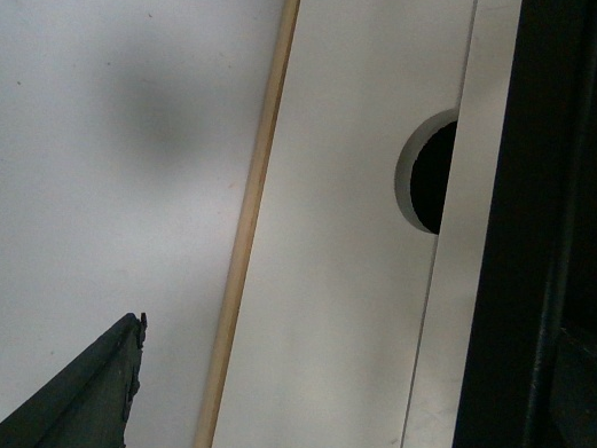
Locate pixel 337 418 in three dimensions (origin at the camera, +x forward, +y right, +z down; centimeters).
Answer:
(15.6, 1.3, 6.6)

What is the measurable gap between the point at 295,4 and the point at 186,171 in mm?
102

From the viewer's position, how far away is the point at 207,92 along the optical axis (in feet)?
0.71

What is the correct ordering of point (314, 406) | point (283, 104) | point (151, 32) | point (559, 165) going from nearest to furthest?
point (559, 165) → point (314, 406) → point (151, 32) → point (283, 104)

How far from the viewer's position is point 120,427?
0.09m

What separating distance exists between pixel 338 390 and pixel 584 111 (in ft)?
0.38

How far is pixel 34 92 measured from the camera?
0.17m

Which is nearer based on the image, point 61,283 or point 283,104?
point 61,283

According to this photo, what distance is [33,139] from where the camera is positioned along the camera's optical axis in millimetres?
172

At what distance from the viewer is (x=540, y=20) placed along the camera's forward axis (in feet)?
0.28

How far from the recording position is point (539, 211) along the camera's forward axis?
81 mm

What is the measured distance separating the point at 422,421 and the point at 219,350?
12.2 centimetres

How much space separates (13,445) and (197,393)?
169 millimetres

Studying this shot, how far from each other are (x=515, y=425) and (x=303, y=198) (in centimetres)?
12.7

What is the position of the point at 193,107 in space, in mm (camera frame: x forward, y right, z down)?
(213, -50, -56)

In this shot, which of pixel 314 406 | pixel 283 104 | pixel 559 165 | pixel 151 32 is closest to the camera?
pixel 559 165

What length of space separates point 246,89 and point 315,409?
154 mm

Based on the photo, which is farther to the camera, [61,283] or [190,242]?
[190,242]

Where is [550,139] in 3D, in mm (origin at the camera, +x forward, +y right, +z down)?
(81, 44, -15)

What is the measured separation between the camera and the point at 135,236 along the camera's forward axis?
20.0 cm

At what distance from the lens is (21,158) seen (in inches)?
6.70

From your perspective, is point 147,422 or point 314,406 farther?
point 147,422

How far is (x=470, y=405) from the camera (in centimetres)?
8.5
